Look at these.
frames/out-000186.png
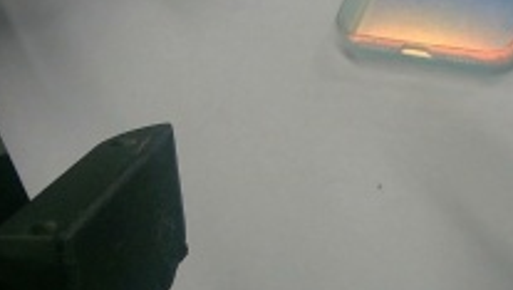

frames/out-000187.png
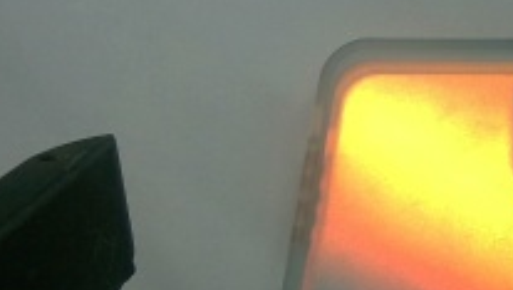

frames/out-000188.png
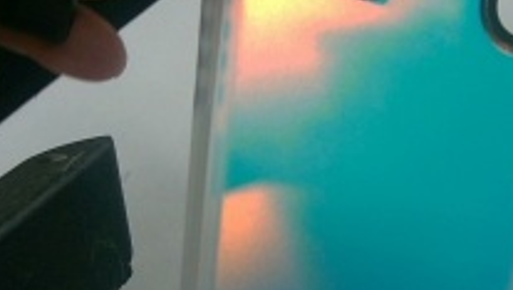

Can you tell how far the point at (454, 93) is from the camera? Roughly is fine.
10 cm
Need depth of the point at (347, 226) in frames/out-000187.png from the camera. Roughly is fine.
13 cm
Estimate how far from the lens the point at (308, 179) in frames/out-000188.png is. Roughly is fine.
10 cm
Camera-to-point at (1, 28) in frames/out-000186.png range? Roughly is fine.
35 cm
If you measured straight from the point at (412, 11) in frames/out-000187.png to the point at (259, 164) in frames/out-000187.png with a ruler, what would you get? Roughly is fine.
6 cm
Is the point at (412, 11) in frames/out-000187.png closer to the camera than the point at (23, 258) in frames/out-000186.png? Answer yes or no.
no
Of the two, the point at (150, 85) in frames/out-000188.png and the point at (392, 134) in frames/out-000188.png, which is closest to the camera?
the point at (392, 134) in frames/out-000188.png
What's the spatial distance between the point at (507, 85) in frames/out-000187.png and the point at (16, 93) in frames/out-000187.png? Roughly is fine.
15 cm
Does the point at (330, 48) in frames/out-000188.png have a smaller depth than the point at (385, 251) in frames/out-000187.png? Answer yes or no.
yes
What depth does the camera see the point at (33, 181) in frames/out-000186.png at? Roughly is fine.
27 cm
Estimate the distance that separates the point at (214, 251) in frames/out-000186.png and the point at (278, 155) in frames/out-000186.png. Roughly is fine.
4 cm
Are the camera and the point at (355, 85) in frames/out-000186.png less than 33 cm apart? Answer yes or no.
yes
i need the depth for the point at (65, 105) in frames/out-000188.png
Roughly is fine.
41 cm
